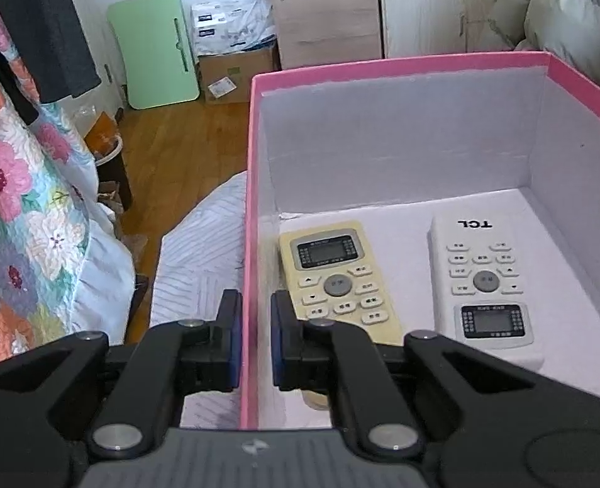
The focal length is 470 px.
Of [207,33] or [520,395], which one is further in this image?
[207,33]

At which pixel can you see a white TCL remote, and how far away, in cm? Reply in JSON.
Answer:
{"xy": [482, 280], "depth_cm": 25.0}

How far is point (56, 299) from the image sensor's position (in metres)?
0.900

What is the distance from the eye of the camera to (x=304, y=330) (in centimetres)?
10.1

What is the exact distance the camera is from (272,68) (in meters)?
2.036

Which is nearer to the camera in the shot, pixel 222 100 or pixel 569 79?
pixel 569 79

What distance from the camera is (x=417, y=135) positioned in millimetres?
296

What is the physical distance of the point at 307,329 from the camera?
0.330 feet

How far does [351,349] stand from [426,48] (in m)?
2.060

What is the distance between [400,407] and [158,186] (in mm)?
1771

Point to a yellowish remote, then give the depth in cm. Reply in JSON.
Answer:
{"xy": [334, 275], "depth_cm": 26.3}

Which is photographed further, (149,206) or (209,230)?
(149,206)

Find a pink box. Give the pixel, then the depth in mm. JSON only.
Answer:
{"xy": [397, 63], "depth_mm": 266}

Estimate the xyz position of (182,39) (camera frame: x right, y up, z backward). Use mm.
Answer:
(-567, 998, -2103)

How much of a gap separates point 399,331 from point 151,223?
4.760ft

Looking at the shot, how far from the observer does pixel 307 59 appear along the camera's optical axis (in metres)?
1.923

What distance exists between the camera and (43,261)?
88.6 centimetres

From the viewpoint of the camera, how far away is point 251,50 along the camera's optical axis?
2.001 metres

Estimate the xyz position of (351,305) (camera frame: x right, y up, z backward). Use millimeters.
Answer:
(27, -32, -245)

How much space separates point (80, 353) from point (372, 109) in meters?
0.243
